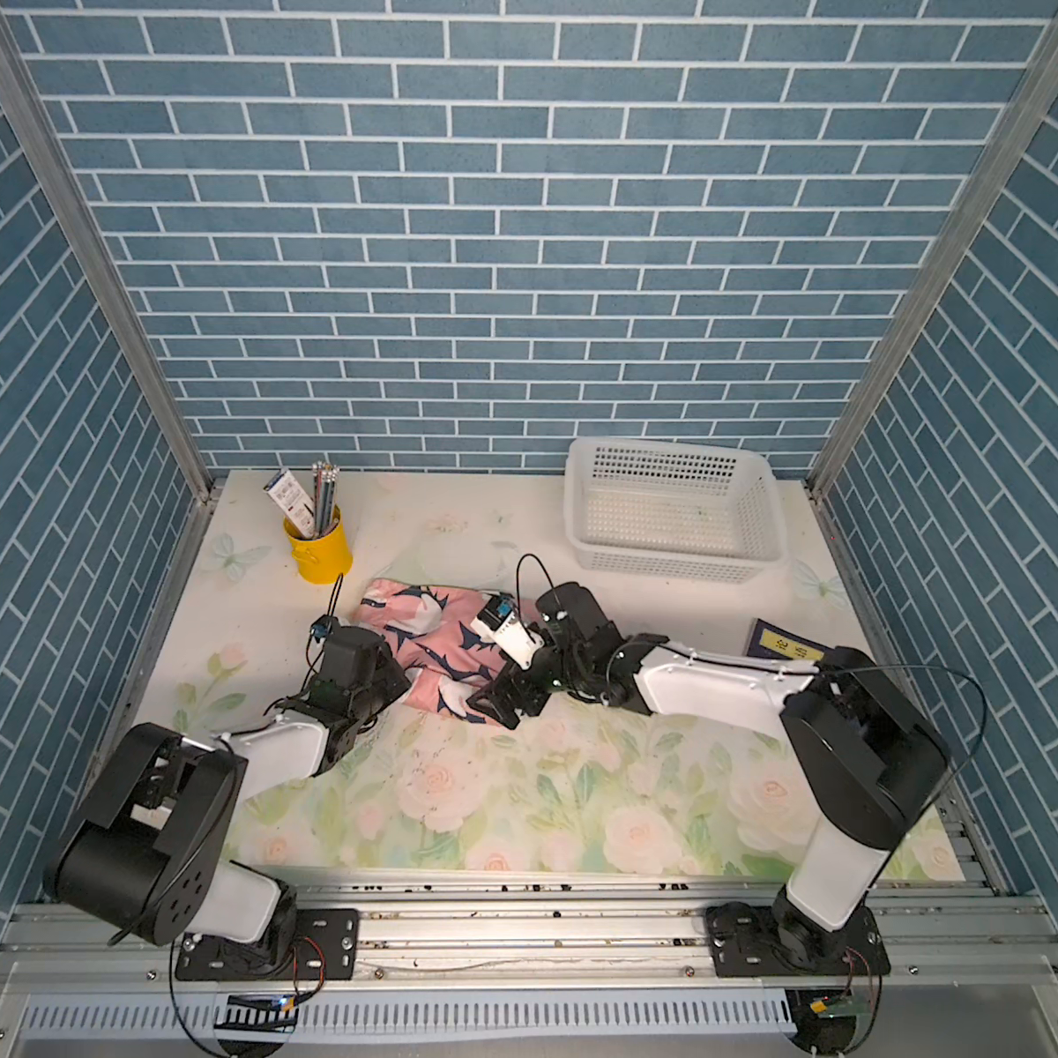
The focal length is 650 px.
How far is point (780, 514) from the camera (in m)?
1.054
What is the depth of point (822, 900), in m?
0.619
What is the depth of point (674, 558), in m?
1.024
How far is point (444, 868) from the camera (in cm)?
81.0
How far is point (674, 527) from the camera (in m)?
1.161
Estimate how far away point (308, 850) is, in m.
0.824
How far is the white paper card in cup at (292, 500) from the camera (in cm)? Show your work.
Real size ≈ 10.8 cm
Edges: (271, 474), (314, 527)
Size in the image = √((314 − 271)² + (527 − 474)²) = 68 px
Distance from the camera = focal length × real size / size in the image = 650 × 10.8 / 68 = 103.2 cm
